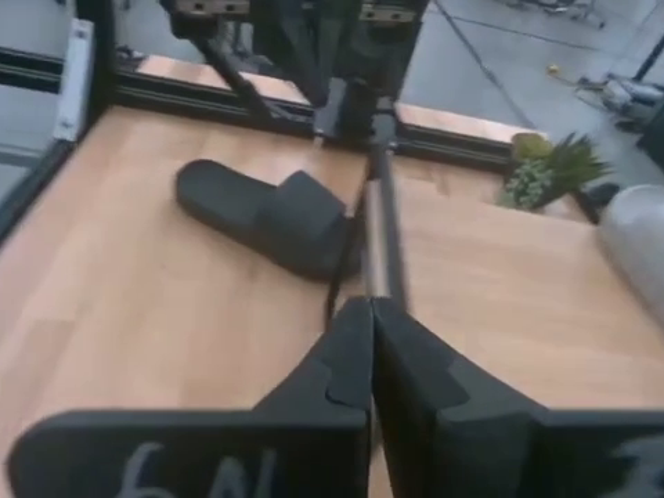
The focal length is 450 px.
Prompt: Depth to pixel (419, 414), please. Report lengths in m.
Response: Roughly 0.07 m.

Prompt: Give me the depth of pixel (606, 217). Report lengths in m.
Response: Approximately 0.35 m.

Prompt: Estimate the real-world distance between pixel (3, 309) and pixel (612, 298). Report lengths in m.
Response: It comes to 0.46 m.

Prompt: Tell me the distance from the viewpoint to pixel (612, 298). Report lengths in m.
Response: It's 0.30 m away.

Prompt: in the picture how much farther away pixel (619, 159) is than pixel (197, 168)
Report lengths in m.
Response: That's about 2.58 m.

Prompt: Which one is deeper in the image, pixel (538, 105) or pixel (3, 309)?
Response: Pixel (538, 105), I'd say.

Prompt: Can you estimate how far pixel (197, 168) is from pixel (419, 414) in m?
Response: Around 0.48 m, point to point.

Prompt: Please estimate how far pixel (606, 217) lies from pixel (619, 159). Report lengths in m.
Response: 3.31 m or so.

